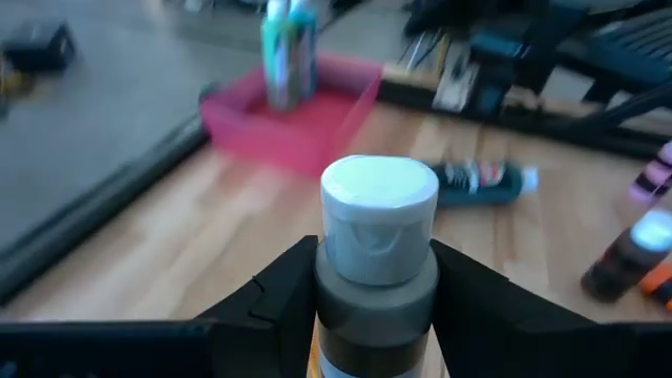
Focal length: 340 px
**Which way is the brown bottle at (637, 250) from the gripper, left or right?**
right

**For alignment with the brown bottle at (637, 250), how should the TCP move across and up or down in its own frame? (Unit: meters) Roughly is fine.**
right by 0.24, down by 0.09

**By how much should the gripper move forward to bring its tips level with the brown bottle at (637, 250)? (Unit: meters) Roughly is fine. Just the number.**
0.15

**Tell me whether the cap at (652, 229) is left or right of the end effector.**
right

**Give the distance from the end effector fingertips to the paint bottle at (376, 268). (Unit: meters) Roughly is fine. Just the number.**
0.03

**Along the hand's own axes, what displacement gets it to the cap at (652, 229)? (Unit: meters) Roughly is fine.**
right by 0.24, down by 0.07, forward by 0.15

